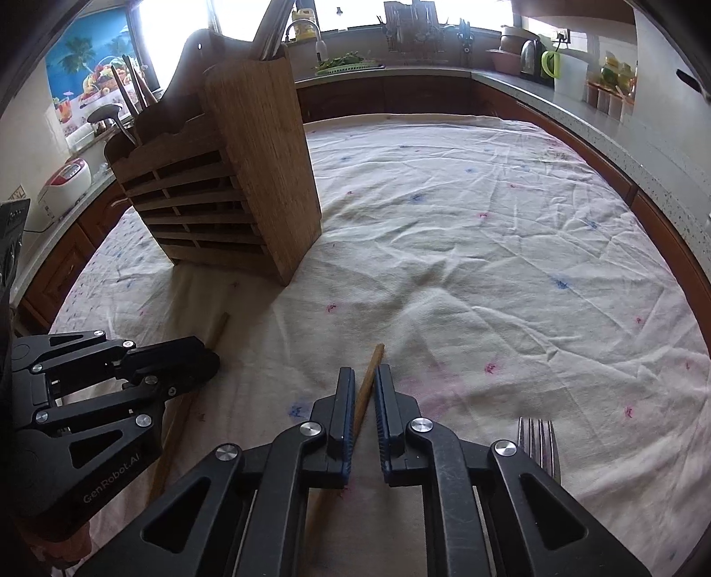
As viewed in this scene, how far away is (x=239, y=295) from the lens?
173 mm

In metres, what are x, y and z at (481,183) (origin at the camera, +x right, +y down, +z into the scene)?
(0.113, -0.113, 0.221)

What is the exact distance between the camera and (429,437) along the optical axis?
7.2 cm

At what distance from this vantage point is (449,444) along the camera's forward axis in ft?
0.222

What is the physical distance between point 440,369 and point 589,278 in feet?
0.433

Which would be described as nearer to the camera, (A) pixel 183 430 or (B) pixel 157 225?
(A) pixel 183 430

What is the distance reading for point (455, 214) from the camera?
0.197 m

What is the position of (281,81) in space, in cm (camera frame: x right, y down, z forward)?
(-4.4, -12.3, 10.9)

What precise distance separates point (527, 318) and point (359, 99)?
1.141m

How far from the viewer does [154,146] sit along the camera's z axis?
10.3cm

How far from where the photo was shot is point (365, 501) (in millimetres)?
93

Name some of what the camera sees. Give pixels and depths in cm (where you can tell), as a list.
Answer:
- holder [222, 187]: 12.2 cm
- kitchen counter [578, 116]

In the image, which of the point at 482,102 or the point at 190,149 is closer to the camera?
the point at 190,149

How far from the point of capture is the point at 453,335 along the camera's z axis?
13.5cm

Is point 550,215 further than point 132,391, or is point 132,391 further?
point 550,215

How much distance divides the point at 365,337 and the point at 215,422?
9.4cm

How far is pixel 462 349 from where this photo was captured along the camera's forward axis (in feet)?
0.426

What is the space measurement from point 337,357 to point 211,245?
0.398 feet
